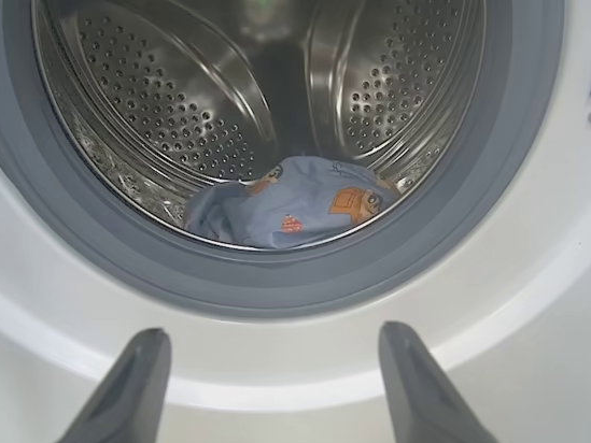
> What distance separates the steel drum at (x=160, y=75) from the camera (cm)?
55.4 cm from the camera.
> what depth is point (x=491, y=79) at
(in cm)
Close to 30.1 cm.
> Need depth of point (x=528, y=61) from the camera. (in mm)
Roughly 281 mm.
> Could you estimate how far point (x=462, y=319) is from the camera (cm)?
Maybe 36.9 cm.
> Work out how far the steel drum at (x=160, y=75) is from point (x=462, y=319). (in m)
Close to 0.389 m.
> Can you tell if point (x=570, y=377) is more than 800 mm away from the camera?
No
